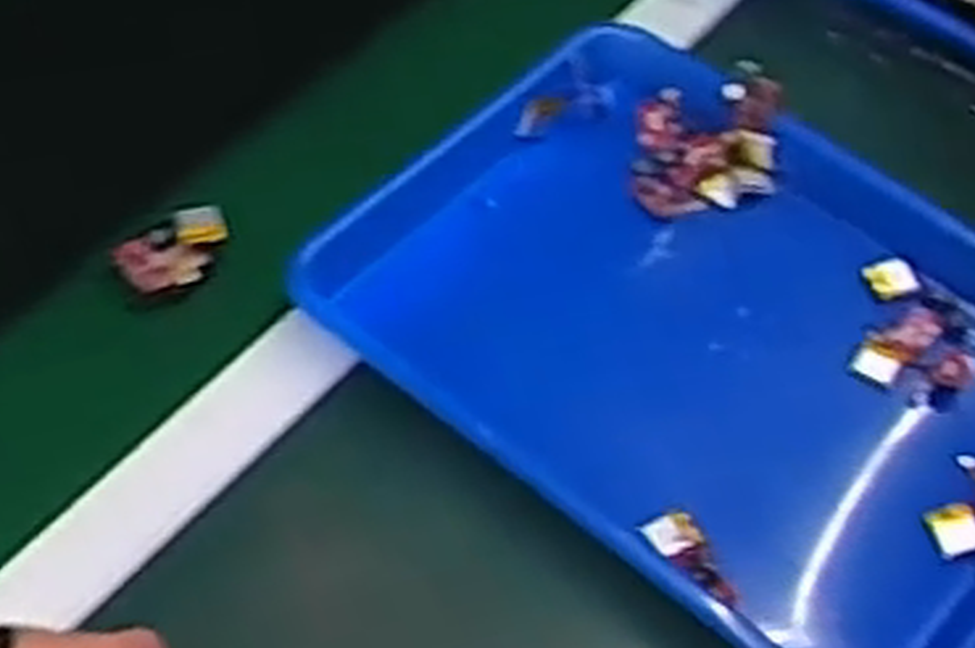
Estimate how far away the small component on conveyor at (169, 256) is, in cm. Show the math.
Edges: (119, 276), (224, 216)
Actual size ≈ 5.6 cm
Apparent size = √((224 − 119)² + (276 − 216)²) = 121 px
Focal length ≈ 1520 px
Distance = focal length × actual size / apparent size = 1520 × 5.6 / 121 = 70.3 cm
